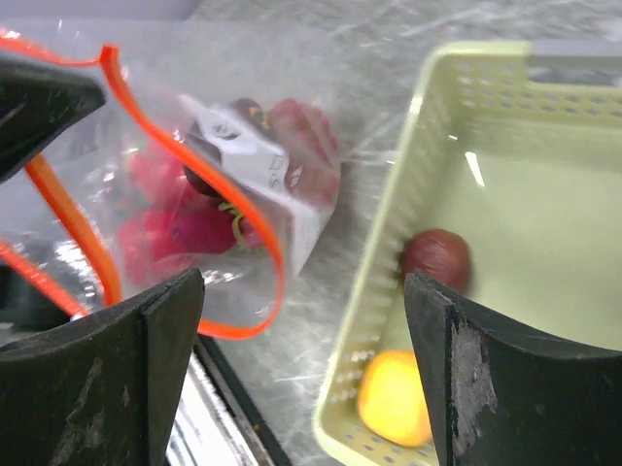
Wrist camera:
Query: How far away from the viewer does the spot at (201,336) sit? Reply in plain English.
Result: From where the picture was taken, the spot at (201,336) is about 16.4 in away.
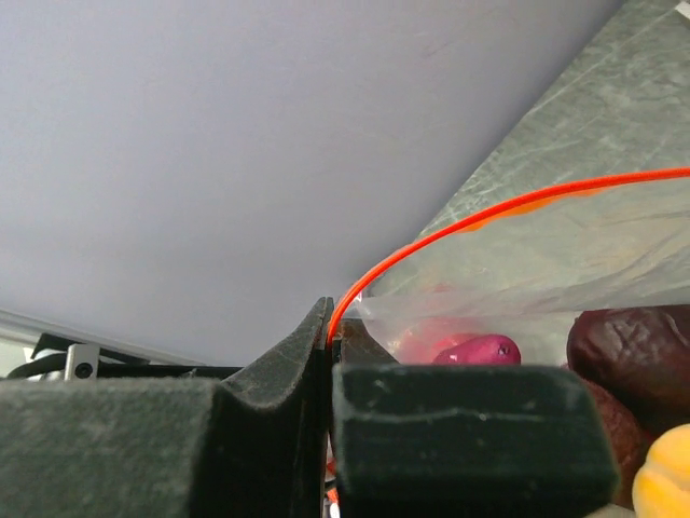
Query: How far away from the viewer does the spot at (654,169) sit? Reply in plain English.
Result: From where the picture was taken, the spot at (654,169) is about 15.2 in away.
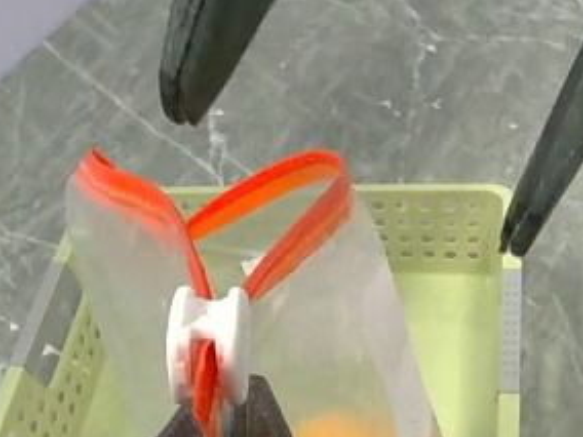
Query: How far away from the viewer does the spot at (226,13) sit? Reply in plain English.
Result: From where the picture was taken, the spot at (226,13) is about 5.7 in away.
